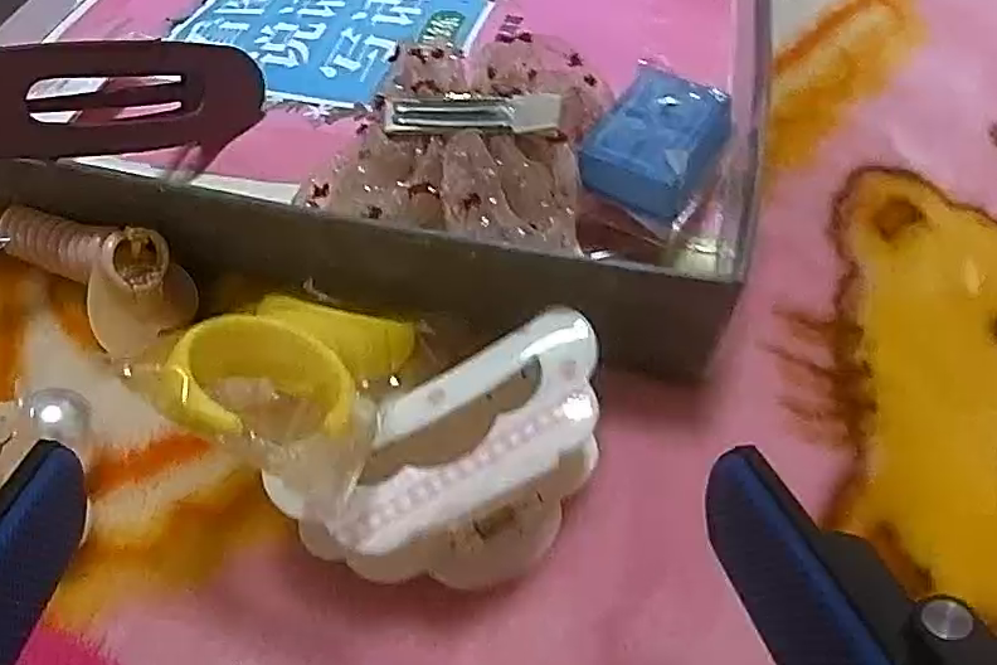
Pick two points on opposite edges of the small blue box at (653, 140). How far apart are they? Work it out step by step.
True size ≈ 3.3 cm
Edges: (605, 113), (710, 172)
Size in the image = sqrt((710 - 605)^2 + (172 - 113)^2) = 120 px
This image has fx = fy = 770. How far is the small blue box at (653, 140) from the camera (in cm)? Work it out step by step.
Distance from the camera = focal length * true size / size in the image = 770 * 3.3 / 120 = 21.2 cm
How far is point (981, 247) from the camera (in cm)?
18.7
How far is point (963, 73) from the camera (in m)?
0.23
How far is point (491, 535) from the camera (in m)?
0.15
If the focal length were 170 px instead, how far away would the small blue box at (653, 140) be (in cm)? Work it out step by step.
Distance from the camera = focal length * true size / size in the image = 170 * 3.3 / 120 = 4.7 cm
